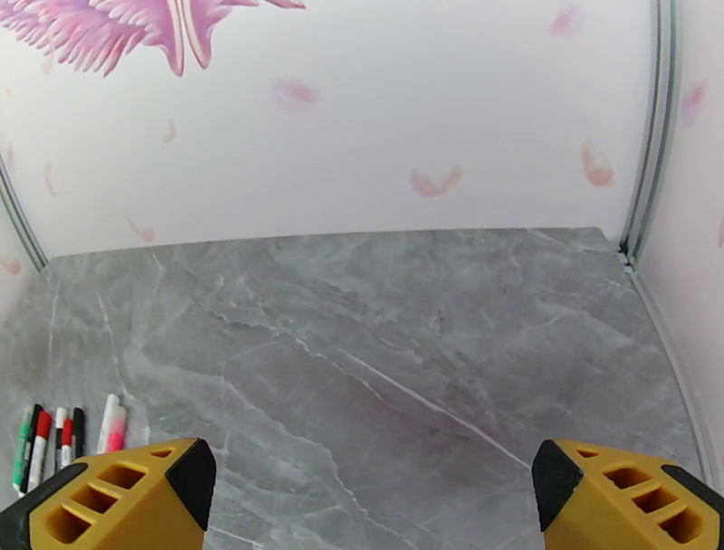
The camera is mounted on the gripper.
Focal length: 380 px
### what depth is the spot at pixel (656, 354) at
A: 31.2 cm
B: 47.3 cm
A

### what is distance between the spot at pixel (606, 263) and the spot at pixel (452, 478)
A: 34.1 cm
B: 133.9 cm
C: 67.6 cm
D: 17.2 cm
A

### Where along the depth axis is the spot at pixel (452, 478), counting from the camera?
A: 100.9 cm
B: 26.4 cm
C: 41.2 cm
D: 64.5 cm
B

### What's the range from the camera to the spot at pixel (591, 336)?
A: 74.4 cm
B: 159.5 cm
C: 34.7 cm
C

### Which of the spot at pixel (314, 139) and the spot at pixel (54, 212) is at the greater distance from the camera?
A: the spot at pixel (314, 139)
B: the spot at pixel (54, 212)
B

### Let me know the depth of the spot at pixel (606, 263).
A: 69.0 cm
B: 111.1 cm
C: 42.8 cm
C

